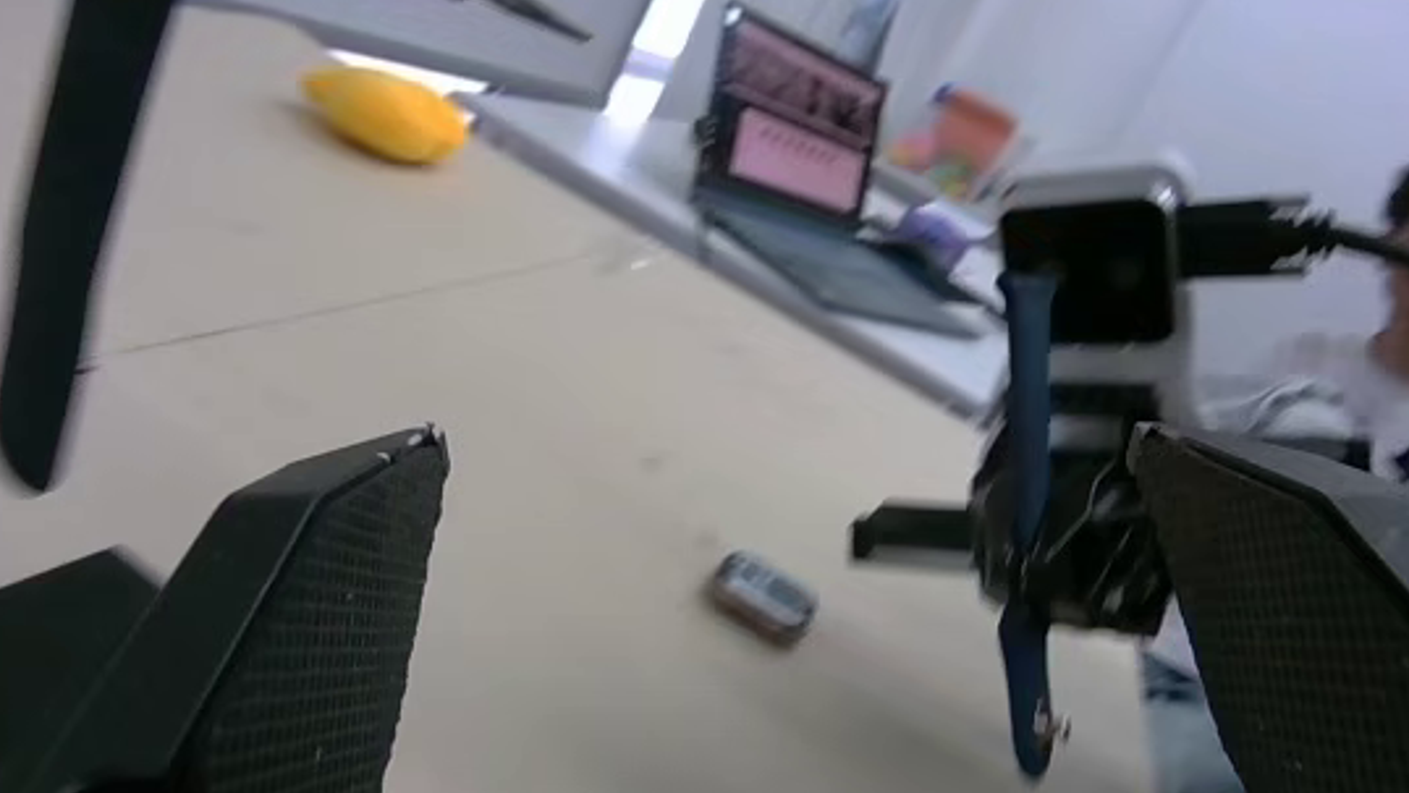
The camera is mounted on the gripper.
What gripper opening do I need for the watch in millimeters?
38 mm
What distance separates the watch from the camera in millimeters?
365 mm
